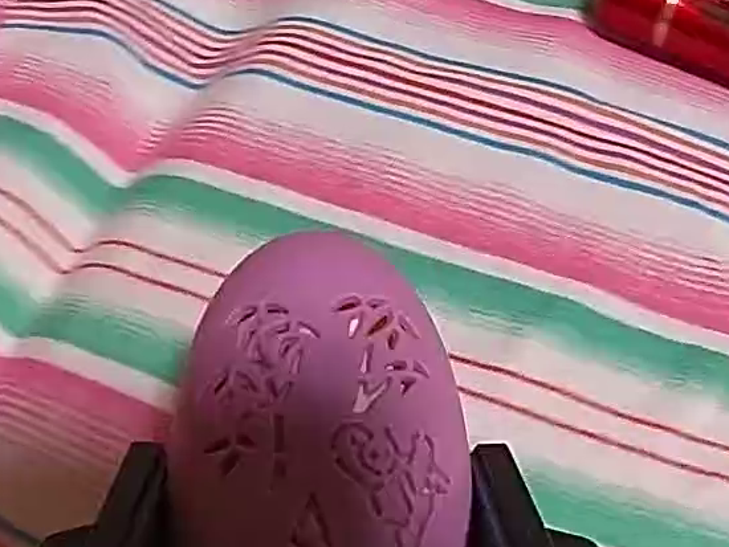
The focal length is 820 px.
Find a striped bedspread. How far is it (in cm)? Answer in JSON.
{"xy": [206, 36], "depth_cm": 27.7}
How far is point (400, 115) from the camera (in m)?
0.232
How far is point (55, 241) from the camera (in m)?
0.218
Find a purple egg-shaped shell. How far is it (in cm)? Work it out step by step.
Location: (317, 454)
Edges: (168, 482), (469, 472)
Size in pixels = sqrt((469 - 168)^2 + (482 - 472)^2) = 301 px
Real size ≈ 4.0 cm
Depth = focal length * real size / size in pixels = 820 * 4.0 / 301 = 10.9 cm
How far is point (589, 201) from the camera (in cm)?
20.9
